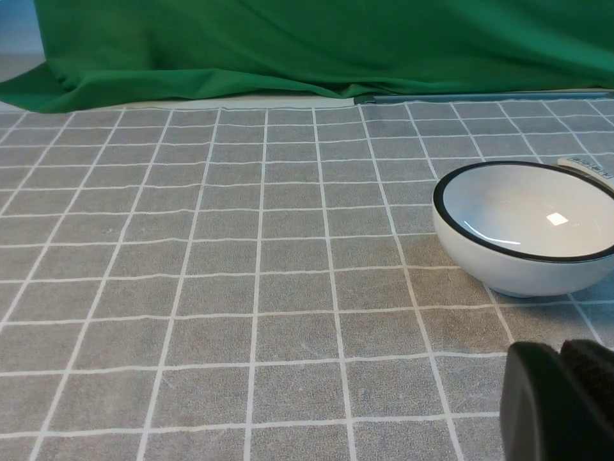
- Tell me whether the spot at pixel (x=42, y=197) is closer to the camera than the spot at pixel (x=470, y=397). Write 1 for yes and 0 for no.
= 0
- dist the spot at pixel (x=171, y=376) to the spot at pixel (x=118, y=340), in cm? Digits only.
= 4.3
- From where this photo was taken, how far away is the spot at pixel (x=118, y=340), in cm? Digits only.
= 32.1
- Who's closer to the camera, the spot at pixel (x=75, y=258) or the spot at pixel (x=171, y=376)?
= spot at pixel (x=171, y=376)
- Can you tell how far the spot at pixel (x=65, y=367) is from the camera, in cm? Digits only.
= 30.5
